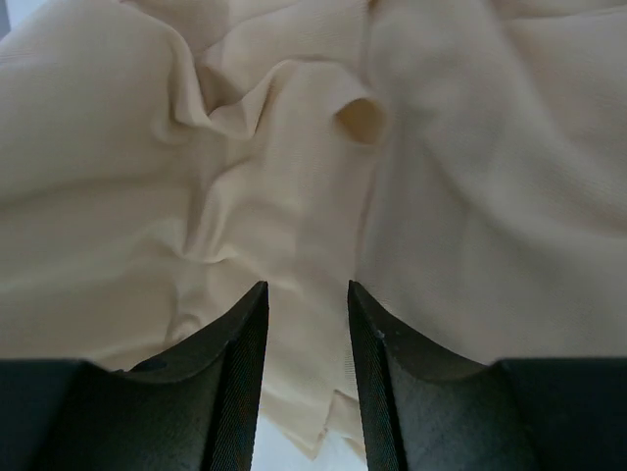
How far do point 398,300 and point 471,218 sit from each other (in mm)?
43

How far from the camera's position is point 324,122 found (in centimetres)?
15.2

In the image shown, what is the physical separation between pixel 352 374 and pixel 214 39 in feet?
0.575

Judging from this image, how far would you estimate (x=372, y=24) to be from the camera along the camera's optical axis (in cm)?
13.6

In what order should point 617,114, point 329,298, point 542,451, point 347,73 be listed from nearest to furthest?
1. point 542,451
2. point 617,114
3. point 347,73
4. point 329,298

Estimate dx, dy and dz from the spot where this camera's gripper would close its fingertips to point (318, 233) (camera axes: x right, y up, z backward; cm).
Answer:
(0.5, 2.2, -1.8)

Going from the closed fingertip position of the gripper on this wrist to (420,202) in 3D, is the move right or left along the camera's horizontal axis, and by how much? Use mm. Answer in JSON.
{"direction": "right", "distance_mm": 41}

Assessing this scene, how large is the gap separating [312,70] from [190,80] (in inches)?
2.74

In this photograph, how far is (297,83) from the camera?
0.518 feet

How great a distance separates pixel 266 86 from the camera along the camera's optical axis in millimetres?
168

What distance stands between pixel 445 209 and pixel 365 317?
0.168 feet

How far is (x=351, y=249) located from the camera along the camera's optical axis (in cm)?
15.9

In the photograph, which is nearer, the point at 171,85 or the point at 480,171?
the point at 480,171

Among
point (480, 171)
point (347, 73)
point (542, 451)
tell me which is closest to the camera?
point (542, 451)

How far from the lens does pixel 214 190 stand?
0.205 meters

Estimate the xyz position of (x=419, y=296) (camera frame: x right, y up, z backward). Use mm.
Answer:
(40, -23, -143)

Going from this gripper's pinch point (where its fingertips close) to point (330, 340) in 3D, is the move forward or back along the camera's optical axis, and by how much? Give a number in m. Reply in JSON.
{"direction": "forward", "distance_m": 0.027}

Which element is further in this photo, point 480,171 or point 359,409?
point 359,409

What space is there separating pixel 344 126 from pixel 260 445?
0.206m

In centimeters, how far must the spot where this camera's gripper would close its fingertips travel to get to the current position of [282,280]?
3.9

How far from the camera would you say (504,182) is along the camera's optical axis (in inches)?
4.61

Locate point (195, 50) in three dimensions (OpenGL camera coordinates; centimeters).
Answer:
(-5.9, 9.5, -19.4)

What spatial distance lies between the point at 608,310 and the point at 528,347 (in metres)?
0.025

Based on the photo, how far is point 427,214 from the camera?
0.136 metres

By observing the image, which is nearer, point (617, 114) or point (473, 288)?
point (617, 114)

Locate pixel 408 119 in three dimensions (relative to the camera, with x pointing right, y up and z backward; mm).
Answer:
(34, 41, -134)

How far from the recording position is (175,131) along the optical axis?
20.0cm
